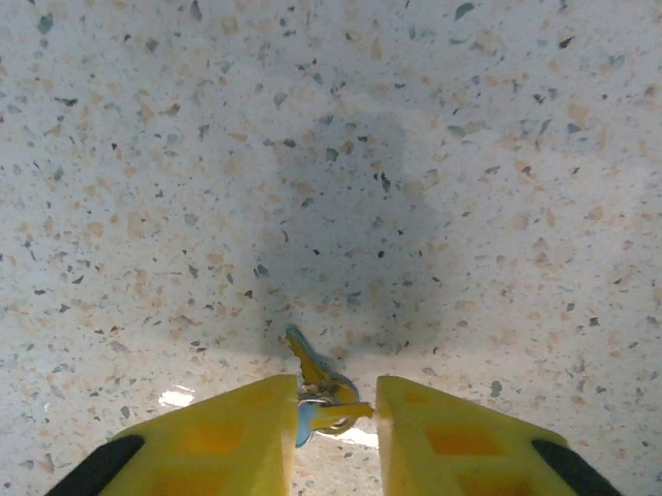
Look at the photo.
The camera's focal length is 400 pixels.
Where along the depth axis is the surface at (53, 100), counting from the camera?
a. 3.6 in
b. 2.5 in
a
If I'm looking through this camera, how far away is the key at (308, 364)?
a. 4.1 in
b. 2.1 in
a
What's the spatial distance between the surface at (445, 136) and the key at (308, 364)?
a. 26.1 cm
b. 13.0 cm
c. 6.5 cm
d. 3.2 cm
c
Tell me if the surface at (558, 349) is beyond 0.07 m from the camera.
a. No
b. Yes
b
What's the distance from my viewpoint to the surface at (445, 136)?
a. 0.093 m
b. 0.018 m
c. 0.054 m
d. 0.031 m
a
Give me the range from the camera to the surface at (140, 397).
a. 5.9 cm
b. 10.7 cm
b
